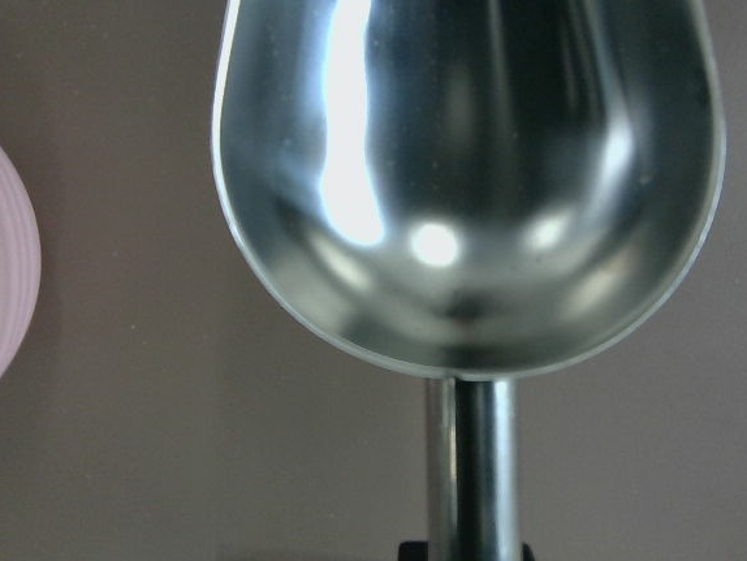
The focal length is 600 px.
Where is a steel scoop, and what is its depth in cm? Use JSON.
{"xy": [467, 136], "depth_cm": 13.8}
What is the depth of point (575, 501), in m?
0.331
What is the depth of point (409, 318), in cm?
12.9
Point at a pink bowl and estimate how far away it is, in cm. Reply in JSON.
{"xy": [16, 229], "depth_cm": 29.4}
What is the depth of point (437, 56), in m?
0.138
